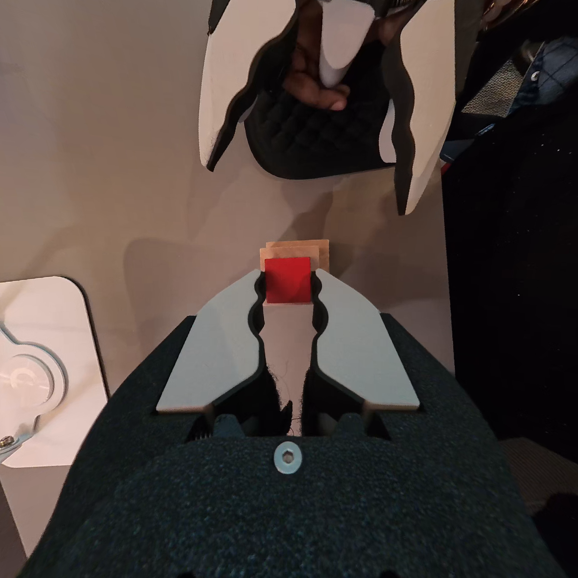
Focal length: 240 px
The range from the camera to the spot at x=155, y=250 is 25.5 cm.
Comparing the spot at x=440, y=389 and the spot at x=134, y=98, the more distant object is the spot at x=134, y=98.
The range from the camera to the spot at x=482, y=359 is 28.2 cm.
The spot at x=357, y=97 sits 20.3 cm from the camera.
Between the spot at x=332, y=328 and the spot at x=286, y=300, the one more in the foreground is the spot at x=332, y=328.
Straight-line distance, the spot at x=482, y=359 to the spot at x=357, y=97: 30.5 cm.
